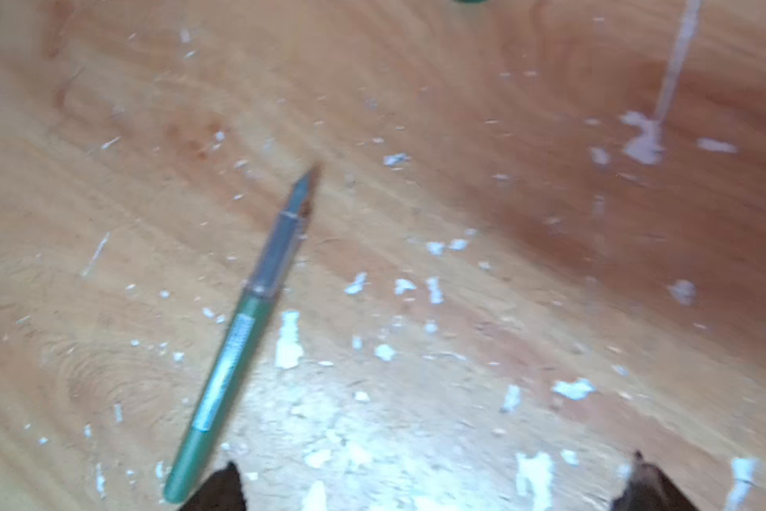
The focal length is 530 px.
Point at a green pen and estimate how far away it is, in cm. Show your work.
Location: (250, 316)
Endpoints: (170, 501), (316, 168)
Apparent span = sqrt((316 - 170)^2 + (501 - 168)^2) = 364 px
Real span: about 12.7 cm
Depth = focal length * real span / apparent span = 530 * 12.7 / 364 = 18.5 cm
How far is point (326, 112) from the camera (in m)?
0.198
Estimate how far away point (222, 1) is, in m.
0.211
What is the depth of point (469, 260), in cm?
18.2
